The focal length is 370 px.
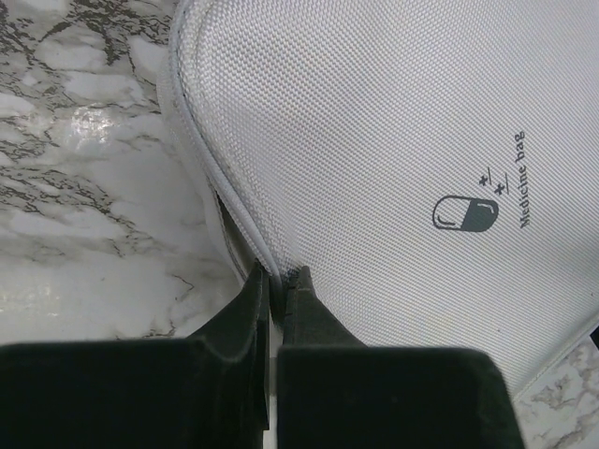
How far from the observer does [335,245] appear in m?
0.148

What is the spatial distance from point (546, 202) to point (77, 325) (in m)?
0.246

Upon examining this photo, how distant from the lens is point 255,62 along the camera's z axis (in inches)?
4.66

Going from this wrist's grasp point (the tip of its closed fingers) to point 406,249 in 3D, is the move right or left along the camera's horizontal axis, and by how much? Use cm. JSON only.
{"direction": "right", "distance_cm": 5.2}

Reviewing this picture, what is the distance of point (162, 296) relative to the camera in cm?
20.3

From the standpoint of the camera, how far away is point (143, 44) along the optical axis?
177 millimetres

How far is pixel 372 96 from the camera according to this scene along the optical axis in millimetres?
136

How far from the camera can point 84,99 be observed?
6.72 inches

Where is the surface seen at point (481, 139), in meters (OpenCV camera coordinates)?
(0.079, -0.039, 0.160)

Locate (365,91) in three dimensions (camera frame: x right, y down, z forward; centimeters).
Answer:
(2.3, -5.1, 13.4)

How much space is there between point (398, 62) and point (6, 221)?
0.604ft

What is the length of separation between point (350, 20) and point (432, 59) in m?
0.039

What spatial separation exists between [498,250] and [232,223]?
0.429ft

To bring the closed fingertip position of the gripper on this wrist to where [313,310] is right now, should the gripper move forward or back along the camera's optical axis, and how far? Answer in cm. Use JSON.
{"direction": "back", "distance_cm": 5.5}

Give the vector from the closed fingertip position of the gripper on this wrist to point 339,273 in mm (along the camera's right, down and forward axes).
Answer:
(22, 0, 2)

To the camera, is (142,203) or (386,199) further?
(142,203)

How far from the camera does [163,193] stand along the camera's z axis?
7.62 inches

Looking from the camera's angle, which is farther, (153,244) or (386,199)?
(153,244)

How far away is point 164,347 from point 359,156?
119mm

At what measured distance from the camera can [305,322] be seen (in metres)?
0.086

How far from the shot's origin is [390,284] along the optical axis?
0.531 ft

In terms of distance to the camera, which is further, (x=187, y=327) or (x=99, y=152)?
(x=187, y=327)

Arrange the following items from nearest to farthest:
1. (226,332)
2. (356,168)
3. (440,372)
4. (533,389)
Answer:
(440,372) < (226,332) < (356,168) < (533,389)

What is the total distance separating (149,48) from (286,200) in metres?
0.113

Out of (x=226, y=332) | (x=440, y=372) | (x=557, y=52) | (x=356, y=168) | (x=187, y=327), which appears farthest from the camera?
(x=187, y=327)

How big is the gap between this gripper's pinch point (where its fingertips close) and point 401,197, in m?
0.057

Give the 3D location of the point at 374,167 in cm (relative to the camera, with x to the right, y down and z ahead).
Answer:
(2.9, -2.4, 14.4)
